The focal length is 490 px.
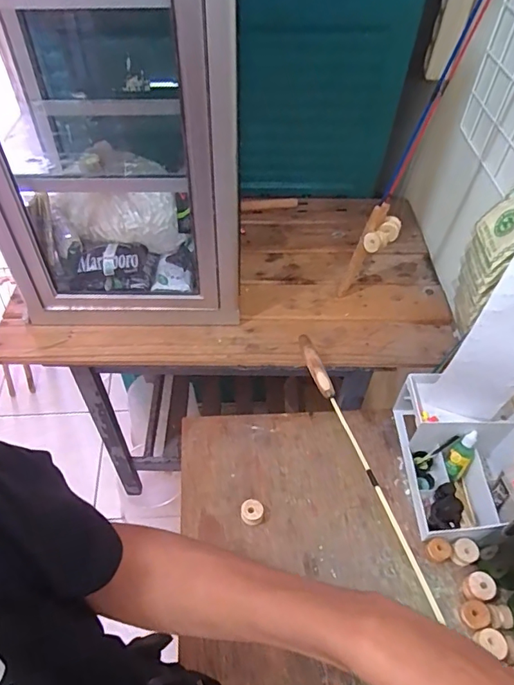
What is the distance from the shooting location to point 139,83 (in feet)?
2.75

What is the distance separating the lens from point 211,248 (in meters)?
0.76

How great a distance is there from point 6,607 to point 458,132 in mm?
962

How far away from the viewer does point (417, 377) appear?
76.7 centimetres

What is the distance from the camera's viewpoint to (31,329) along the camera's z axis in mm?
815

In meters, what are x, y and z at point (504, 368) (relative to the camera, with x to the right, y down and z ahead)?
(0.307, 0.039, 0.629)

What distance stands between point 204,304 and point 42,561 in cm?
55.2

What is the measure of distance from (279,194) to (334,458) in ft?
1.96

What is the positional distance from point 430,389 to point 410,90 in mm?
585

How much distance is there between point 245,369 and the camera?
81.8 centimetres

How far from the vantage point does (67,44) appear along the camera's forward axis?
2.873 feet

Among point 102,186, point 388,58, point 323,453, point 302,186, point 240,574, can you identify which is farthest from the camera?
point 302,186

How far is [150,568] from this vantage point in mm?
323

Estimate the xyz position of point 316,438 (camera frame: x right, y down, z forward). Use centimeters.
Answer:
(9.5, 16.5, 79.2)

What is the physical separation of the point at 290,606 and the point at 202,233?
0.58 meters

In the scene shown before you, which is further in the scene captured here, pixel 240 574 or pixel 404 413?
pixel 404 413

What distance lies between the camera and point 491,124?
798 mm

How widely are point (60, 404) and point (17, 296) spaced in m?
0.90

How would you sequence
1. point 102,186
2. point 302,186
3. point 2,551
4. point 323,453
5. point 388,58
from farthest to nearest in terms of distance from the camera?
1. point 302,186
2. point 388,58
3. point 323,453
4. point 102,186
5. point 2,551

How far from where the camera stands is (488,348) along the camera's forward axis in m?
0.61

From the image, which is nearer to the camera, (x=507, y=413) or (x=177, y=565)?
(x=177, y=565)

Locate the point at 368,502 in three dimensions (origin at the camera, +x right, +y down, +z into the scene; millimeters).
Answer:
(165, 247, 721)

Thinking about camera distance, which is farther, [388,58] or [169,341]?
[388,58]
